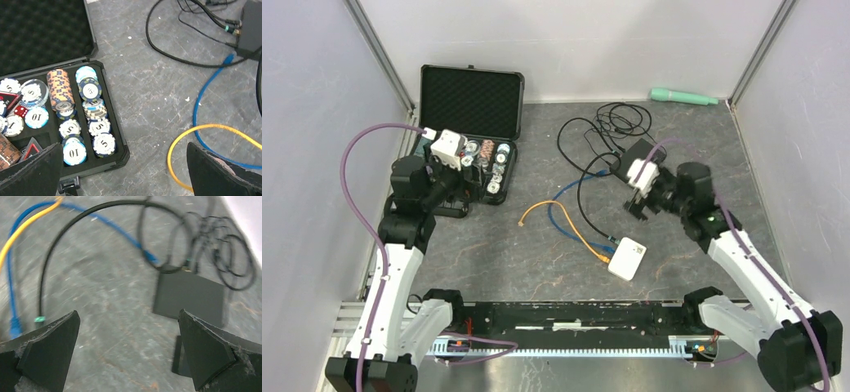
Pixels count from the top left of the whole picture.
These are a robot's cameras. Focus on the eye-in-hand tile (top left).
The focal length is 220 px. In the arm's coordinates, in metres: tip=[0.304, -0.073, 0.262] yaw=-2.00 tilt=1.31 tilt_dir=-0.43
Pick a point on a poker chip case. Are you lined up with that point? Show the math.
Poker chip case: pixel (2, 40)
Spot straight below the gripper: (129, 189)
Gap right in the picture ≈ -0.229 m
Gap up in the picture ≈ 0.256 m
Picture right, in the arm's axes = (cos(yaw), sin(yaw)) = (cos(-2.00), sin(-2.00)) = (-0.416, -0.909)
Picture up, in the arm's axes = (-sin(yaw), cos(yaw)) = (0.909, -0.416)
Move = gap right × picture right + gap up × picture up = -0.229 × (-0.416, -0.909) + 0.256 × (0.909, -0.416) = (0.328, 0.102) m
New position = tip + move = (0.304, -0.073) + (0.328, 0.102) = (0.632, 0.029) m
Length of the move = √(0.328² + 0.102²) = 0.343 m
Lined up (within 0.02 m)? 0.343 ≥ 0.02, so no
